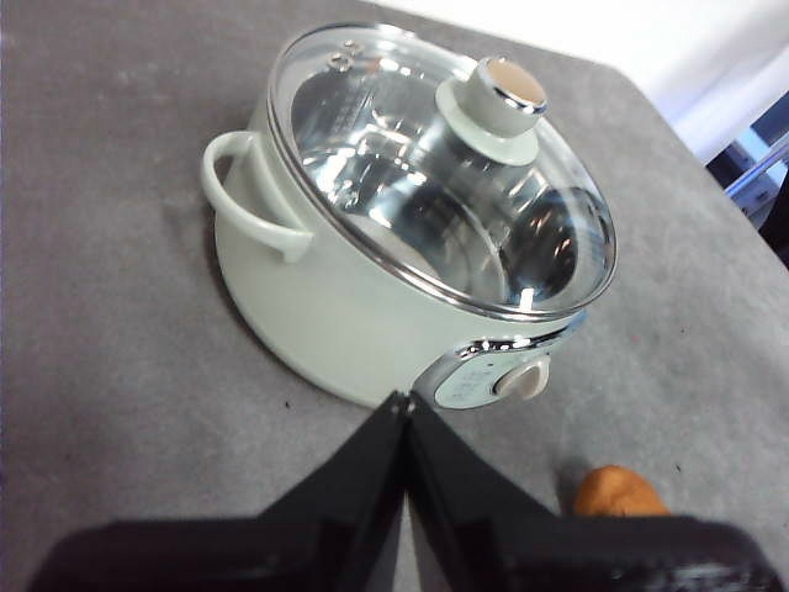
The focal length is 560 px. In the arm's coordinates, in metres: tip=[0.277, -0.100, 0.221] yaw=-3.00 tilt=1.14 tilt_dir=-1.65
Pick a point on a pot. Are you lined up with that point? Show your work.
Pot: at (332, 308)
Going straight down, the gripper lands: below the picture
Gap right in the picture: about 0.012 m
Gap up in the picture: about 0.125 m
Picture right, in the arm's axes = (cos(yaw), sin(yaw)) = (cos(-3.00), sin(-3.00)) = (-0.990, -0.141)
Picture up, in the arm's axes = (-sin(yaw), cos(yaw)) = (0.141, -0.990)
Move = gap right * picture right + gap up * picture up = 0.012 * (-0.990, -0.141) + 0.125 * (0.141, -0.990) = (0.006, -0.125) m
Goal = tip + move = (0.277, -0.100) + (0.006, -0.125) = (0.283, -0.225) m
Distance to move = sqrt(0.006^2 + (-0.125)^2) = 0.125 m
Lined up (within 0.02 m)? 0.125 >= 0.02, so no
